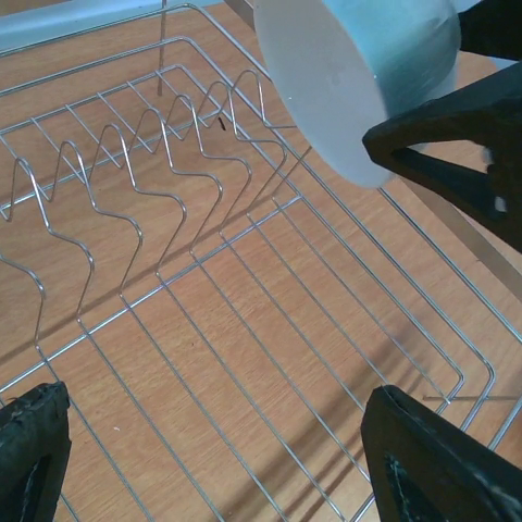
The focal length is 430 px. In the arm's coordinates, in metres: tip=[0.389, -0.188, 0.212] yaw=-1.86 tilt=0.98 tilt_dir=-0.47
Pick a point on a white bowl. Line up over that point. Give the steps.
White bowl: pixel (351, 64)
Going straight down, the gripper lands at: (135, 461)
Gap right in the picture ≈ 0.057 m
Gap up in the picture ≈ 0.139 m
Picture right, in the arm's axes = (cos(yaw), sin(yaw)) = (cos(-1.86), sin(-1.86)) = (-0.285, -0.958)
Picture up, in the arm's axes = (-sin(yaw), cos(yaw)) = (0.958, -0.285)
Move = gap right · picture right + gap up · picture up = 0.057 · (-0.285, -0.958) + 0.139 · (0.958, -0.285) = (0.117, -0.094) m
New position = tip + move = (0.389, -0.188) + (0.117, -0.094) = (0.506, -0.282) m
Distance to move = √(0.117² + (-0.094)²) = 0.150 m
Lined up before moving (within 0.02 m)? 0.150 ≥ 0.02, so no
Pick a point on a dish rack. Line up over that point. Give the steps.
Dish rack: pixel (144, 244)
Going straight down, the gripper lands at: (135, 461)
Gap right in the picture ≈ -0.009 m, ignoring height (the point only appears right of the landing spot because of the viewpoint)
Gap up in the picture ≈ 0.155 m
Picture right, in the arm's axes = (cos(yaw), sin(yaw)) = (cos(-1.86), sin(-1.86)) = (-0.285, -0.958)
Picture up, in the arm's axes = (-sin(yaw), cos(yaw)) = (0.958, -0.285)
Move = gap right · picture right + gap up · picture up = -0.009 · (-0.285, -0.958) + 0.155 · (0.958, -0.285) = (0.151, -0.036) m
New position = tip + move = (0.389, -0.188) + (0.151, -0.036) = (0.540, -0.224) m
Distance to move = √(0.151² + (-0.036)²) = 0.155 m
Lined up before moving (within 0.02 m)? 0.155 ≥ 0.02, so no
